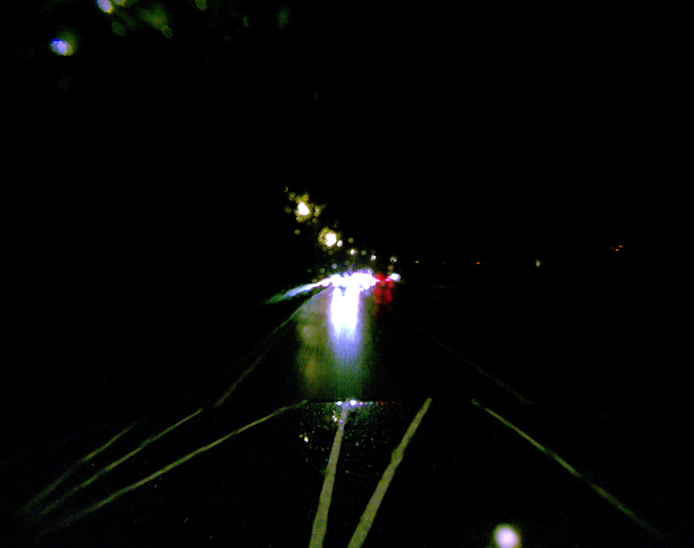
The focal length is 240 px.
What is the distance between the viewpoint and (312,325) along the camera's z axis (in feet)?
26.3

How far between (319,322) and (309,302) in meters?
5.98

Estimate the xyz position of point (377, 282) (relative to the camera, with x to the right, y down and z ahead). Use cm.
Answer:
(310, 67, 2599)

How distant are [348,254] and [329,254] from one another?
25530mm

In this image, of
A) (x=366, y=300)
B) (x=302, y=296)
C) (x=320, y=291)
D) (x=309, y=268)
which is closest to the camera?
(x=366, y=300)

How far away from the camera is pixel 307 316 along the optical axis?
32.4ft

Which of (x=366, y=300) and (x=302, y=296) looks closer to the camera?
(x=366, y=300)

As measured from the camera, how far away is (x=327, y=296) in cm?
1794

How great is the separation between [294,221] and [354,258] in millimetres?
50318

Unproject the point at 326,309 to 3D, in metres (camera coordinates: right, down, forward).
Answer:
(-1.02, 1.53, 11.52)

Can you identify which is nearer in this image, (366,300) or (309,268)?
(366,300)

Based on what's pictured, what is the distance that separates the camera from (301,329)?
24.5 feet

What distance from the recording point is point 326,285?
32191 mm

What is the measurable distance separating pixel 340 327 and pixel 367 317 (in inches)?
72.6

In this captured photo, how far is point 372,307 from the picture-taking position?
11848mm

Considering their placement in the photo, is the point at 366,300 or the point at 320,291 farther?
the point at 320,291

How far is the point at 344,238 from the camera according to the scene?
1688 inches

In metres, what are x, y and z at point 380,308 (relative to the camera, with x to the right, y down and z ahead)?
(1.51, 1.48, 11.44)

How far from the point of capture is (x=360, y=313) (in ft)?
33.0

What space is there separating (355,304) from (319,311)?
2984 mm

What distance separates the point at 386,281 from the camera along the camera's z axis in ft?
84.7

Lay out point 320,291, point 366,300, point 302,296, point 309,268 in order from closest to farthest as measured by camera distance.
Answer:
point 366,300
point 302,296
point 320,291
point 309,268

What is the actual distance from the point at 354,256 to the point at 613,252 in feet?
185
